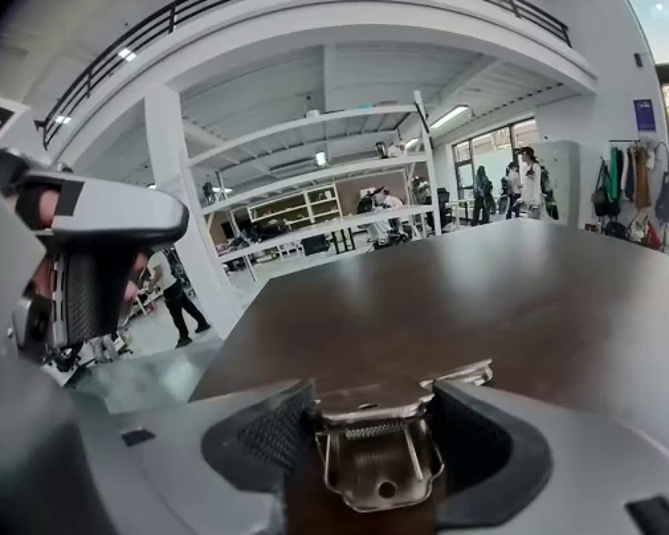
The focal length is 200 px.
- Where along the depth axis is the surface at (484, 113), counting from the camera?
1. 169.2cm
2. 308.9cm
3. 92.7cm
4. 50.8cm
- 2
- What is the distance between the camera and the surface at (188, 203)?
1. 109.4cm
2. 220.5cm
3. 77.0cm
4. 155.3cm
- 4
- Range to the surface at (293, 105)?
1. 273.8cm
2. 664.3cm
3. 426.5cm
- 1
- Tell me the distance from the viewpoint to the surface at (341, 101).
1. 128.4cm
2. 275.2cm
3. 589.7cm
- 2
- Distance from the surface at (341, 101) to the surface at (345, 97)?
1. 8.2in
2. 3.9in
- 2
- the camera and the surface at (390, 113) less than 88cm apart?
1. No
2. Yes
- 1
